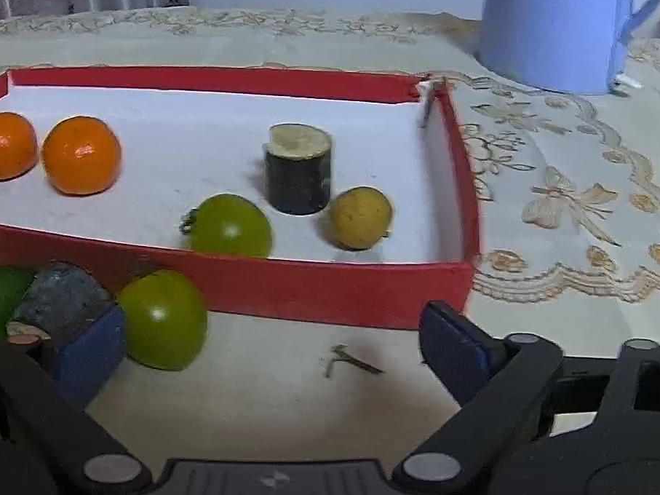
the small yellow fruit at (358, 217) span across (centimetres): 3
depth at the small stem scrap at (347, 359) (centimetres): 19
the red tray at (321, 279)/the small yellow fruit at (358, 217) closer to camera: red tray
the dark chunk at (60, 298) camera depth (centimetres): 18
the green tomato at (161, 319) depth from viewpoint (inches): 7
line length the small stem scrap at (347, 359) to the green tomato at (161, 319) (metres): 0.07
